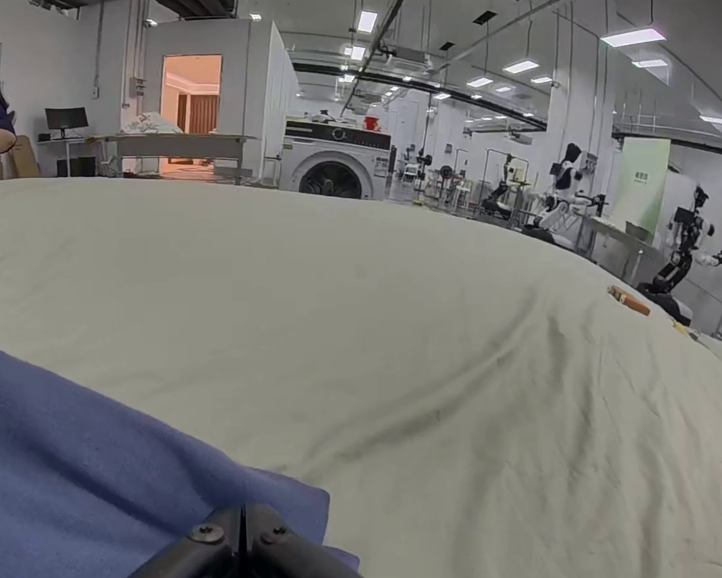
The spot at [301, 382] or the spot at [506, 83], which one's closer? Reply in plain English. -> Going with the spot at [301, 382].
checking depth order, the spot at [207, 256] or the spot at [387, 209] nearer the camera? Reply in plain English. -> Looks like the spot at [207, 256].
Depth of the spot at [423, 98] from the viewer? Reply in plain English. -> About 765.8 cm.
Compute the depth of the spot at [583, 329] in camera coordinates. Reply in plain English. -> It's 40.4 cm away.
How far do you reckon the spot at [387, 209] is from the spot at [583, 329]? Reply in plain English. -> They're about 60.6 cm apart.
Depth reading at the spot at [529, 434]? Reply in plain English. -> The depth is 20.6 cm.
